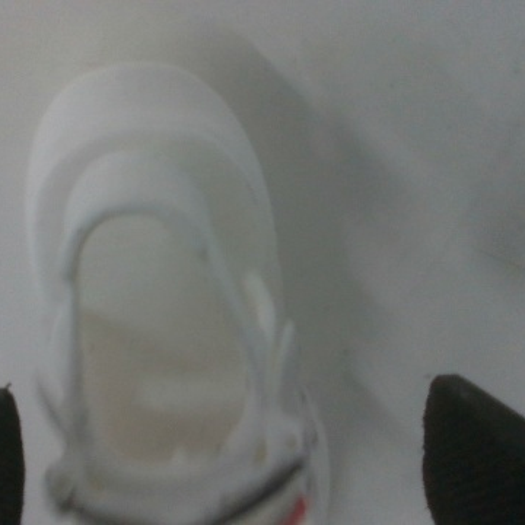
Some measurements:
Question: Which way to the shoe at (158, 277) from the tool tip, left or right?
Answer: left

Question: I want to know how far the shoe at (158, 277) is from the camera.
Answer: 5.7 inches

